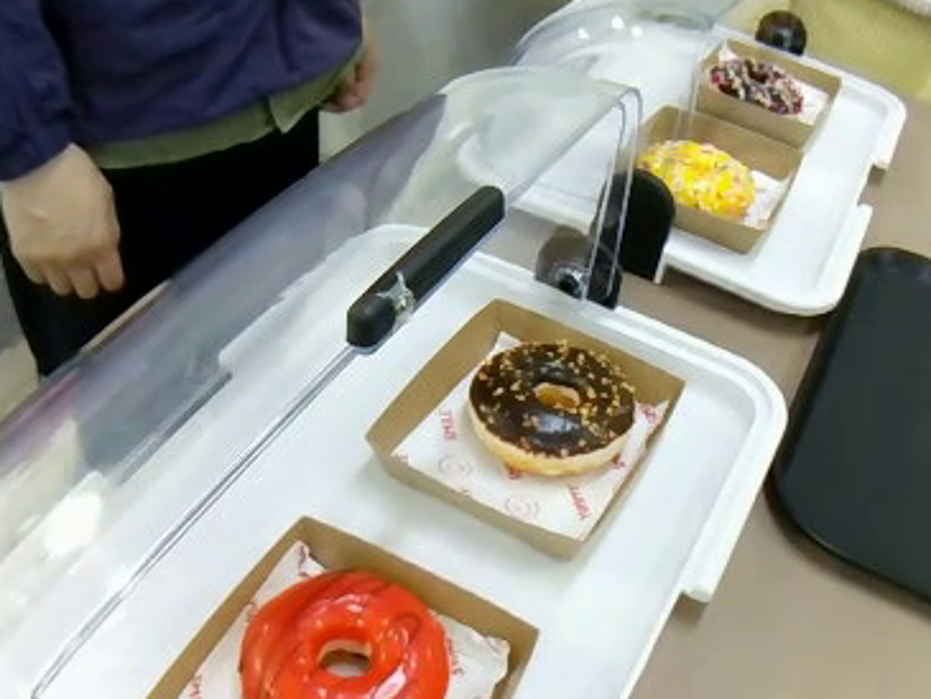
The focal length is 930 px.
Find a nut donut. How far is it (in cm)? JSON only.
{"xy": [552, 404], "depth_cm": 51.6}
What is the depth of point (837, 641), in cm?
46.5
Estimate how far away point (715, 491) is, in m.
0.51
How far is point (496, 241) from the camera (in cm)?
64.8
